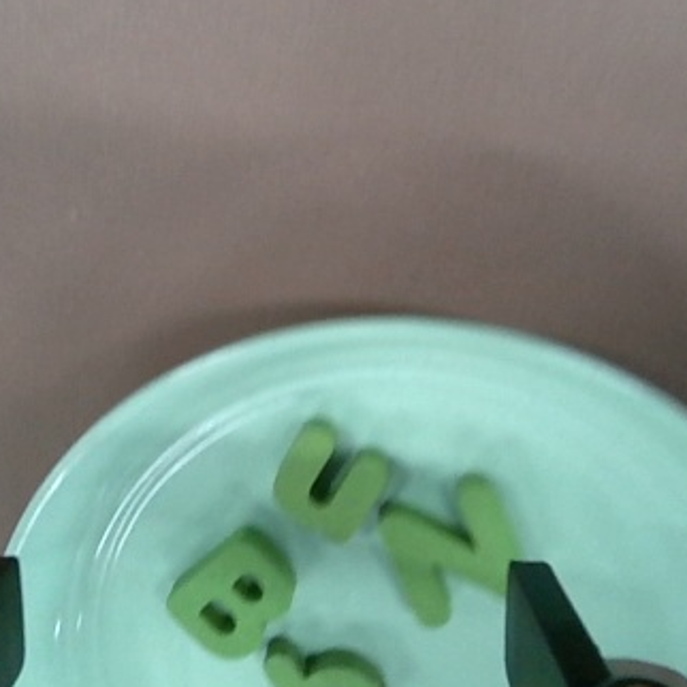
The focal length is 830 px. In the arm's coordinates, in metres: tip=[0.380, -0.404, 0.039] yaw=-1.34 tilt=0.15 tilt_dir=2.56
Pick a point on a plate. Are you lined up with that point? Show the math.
Plate: pixel (685, 568)
Going straight down, the gripper lands at: (292, 516)
Gap right in the image: about 0.093 m
Gap up in the image: about -0.008 m
Image right, in the arm's axes = (cos(yaw), sin(yaw)) = (cos(-1.34), sin(-1.34)) = (0.229, -0.973)
Image up, in the arm's axes = (-sin(yaw), cos(yaw)) = (0.973, 0.229)
Move = gap right * image right + gap up * image up = 0.093 * (0.229, -0.973) + (-0.008) * (0.973, 0.229) = (0.014, -0.092) m
New position = tip + move = (0.380, -0.404) + (0.014, -0.092) = (0.394, -0.496) m
Length of the move = sqrt(0.014^2 + (-0.092)^2) = 0.093 m
Lined up (within 0.02 m)? 0.093 >= 0.02, so no
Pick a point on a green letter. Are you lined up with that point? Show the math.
Green letter: pixel (227, 600)
Going straight down, the gripper lands at: (292, 516)
Gap right in the image: about -0.016 m
Gap up in the image: about -0.021 m
Image right, in the arm's axes = (cos(yaw), sin(yaw)) = (cos(-1.34), sin(-1.34)) = (0.229, -0.973)
Image up, in the arm's axes = (-sin(yaw), cos(yaw)) = (0.973, 0.229)
Move = gap right * image right + gap up * image up = -0.016 * (0.229, -0.973) + (-0.021) * (0.973, 0.229) = (-0.024, 0.011) m
New position = tip + move = (0.380, -0.404) + (-0.024, 0.011) = (0.356, -0.393) m
Length of the move = sqrt((-0.024)^2 + 0.011^2) = 0.026 m
Lined up (within 0.02 m)? 0.026 >= 0.02, so no
